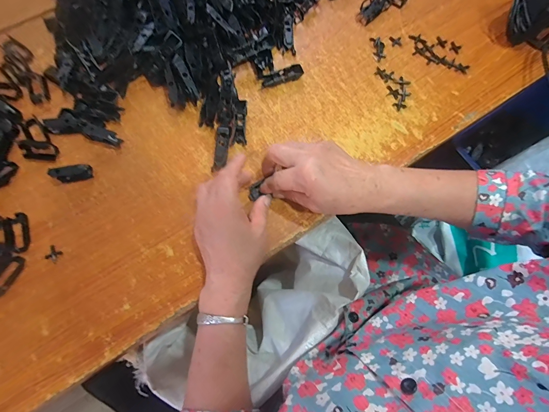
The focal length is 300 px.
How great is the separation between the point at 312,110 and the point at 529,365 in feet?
1.162

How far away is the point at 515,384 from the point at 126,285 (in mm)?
372

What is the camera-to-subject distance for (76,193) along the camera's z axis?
1.267 feet

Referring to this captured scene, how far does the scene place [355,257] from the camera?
427mm

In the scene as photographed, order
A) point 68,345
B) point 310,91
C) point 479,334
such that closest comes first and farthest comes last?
point 479,334 < point 68,345 < point 310,91

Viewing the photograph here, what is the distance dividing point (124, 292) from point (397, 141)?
0.405m

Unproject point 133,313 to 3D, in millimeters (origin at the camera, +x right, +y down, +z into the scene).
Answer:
(-164, 125, 343)

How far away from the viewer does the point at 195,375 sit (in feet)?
0.928

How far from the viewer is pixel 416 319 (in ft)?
0.995

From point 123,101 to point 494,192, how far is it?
48.0cm

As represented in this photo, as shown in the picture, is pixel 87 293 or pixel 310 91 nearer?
pixel 87 293

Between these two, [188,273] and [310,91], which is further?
[310,91]

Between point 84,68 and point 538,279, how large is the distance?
579 mm

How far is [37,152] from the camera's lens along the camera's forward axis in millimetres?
399

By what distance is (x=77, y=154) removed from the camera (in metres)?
0.401

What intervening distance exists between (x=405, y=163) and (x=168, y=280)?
344mm

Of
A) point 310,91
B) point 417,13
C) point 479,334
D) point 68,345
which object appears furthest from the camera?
point 417,13

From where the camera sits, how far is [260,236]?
0.329m

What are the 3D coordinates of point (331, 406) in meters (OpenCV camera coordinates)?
(0.046, 0.160, 0.236)

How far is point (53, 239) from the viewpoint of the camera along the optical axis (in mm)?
369

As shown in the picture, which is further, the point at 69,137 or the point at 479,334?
the point at 69,137

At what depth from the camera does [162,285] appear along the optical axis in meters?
0.355

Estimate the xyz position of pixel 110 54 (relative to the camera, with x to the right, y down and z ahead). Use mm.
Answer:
(-237, -218, 427)
